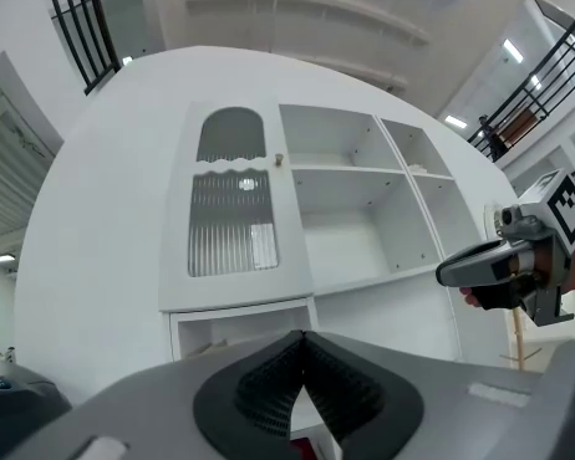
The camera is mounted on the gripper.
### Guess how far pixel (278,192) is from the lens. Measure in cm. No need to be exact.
Approximately 43 cm

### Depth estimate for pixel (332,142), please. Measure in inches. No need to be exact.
Approximately 31 in

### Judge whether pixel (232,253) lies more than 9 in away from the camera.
Yep

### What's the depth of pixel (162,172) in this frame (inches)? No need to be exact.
Approximately 27 in

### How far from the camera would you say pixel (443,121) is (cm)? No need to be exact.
Approximately 368 cm

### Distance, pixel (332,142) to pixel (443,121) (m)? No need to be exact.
Approximately 5.45 m

